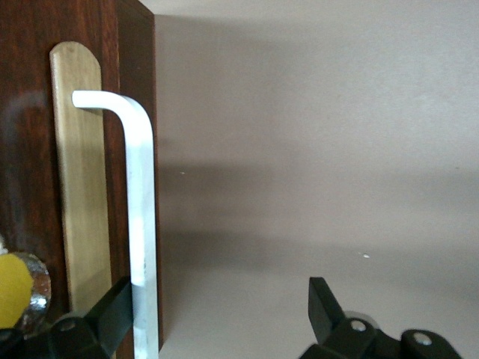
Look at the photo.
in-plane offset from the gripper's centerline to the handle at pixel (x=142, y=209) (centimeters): left 4 and up 5
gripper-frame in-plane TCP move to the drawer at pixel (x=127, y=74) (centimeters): left 8 and up 14
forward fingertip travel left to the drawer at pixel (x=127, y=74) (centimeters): 6
